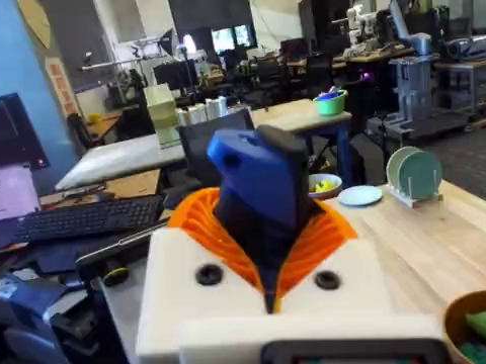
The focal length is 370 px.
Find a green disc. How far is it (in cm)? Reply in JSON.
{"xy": [418, 166], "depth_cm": 87.6}
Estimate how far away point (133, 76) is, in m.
5.092
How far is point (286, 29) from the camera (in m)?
5.885
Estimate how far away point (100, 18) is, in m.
5.286
